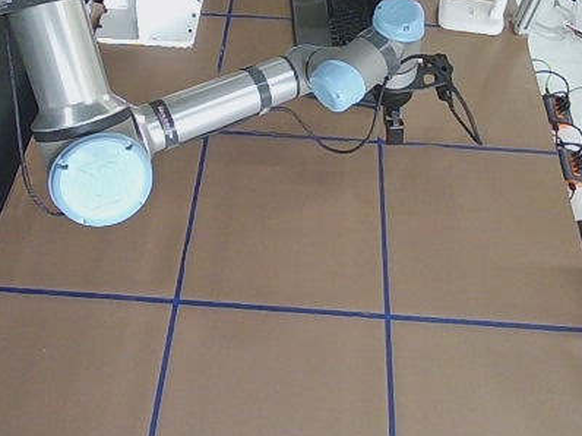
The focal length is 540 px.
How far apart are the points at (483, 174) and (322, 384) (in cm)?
57.3
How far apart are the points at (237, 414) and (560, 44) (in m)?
1.34
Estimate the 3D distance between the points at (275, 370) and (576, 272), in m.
0.62
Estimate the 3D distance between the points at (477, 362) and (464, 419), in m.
0.10
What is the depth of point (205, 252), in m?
1.08
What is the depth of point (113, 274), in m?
1.05
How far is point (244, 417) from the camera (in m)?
0.91
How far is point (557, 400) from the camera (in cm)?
92.4
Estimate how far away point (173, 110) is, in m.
0.81
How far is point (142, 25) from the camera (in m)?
1.40
